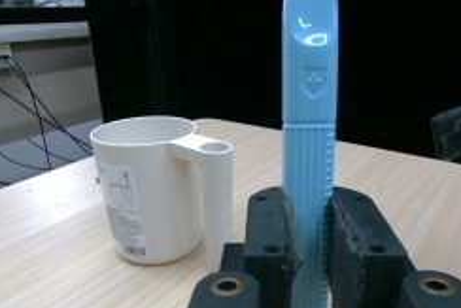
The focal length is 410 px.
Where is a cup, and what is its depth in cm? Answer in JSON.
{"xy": [163, 167], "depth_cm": 27.8}
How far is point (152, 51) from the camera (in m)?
1.318
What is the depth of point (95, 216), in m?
0.383
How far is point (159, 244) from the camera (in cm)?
30.4
